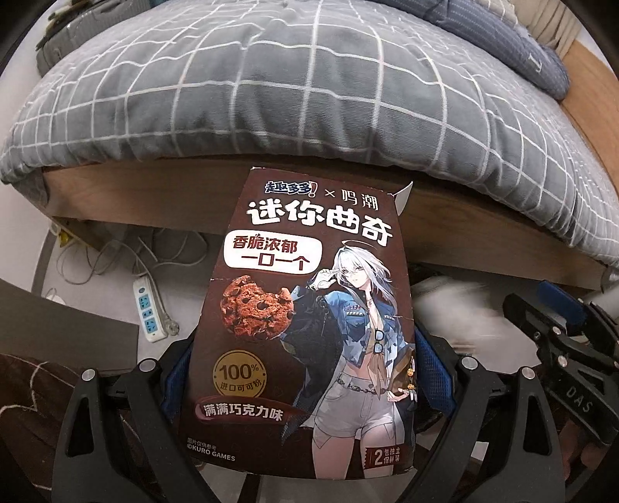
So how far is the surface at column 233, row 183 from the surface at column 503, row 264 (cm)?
45 cm
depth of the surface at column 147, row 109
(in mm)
124 mm
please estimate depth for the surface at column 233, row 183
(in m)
0.22 m
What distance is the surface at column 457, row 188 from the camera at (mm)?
205 mm
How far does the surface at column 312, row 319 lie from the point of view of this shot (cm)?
9 cm
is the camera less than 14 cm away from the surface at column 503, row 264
no
